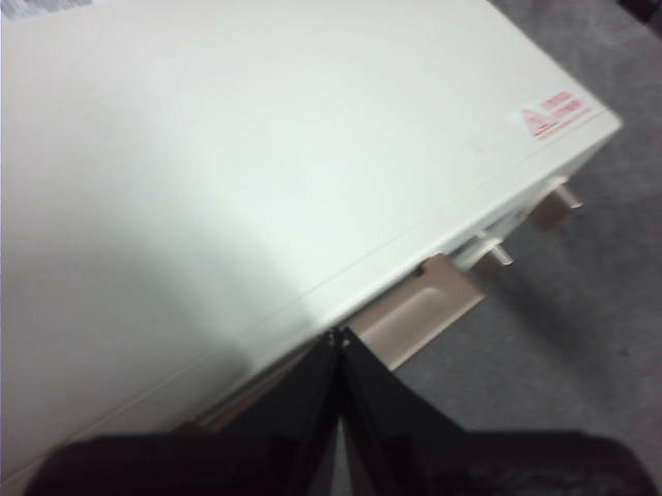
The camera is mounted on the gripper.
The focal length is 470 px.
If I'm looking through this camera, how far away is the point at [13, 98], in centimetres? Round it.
18 centimetres.
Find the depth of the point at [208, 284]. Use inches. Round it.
6 inches.
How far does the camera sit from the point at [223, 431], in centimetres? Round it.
8 centimetres.
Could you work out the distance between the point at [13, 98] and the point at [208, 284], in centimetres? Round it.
10 centimetres.
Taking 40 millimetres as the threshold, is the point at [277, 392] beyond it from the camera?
Yes.
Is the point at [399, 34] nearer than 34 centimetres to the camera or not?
Yes.
